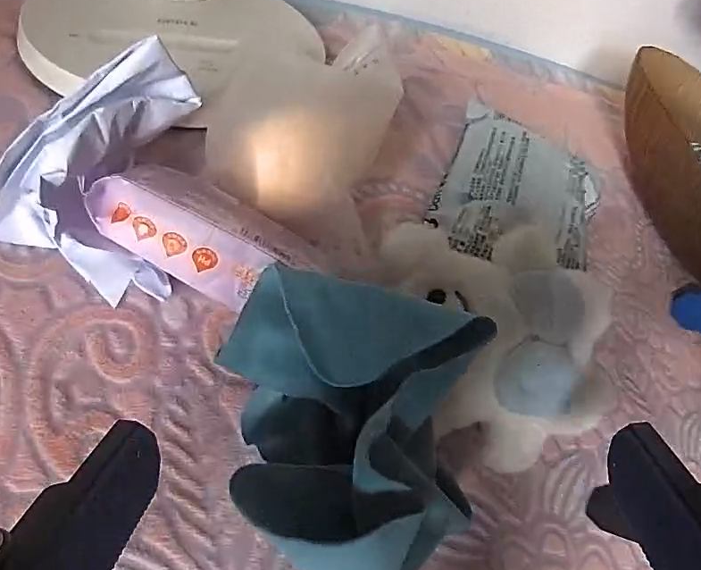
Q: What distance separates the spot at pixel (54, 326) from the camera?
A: 14.9 centimeters
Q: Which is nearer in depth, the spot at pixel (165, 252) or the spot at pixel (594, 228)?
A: The spot at pixel (165, 252)
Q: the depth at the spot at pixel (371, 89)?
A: 19.6 centimeters
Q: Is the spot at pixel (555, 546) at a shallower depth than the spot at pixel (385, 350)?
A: No
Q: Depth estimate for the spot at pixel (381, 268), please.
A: 18.2 centimeters
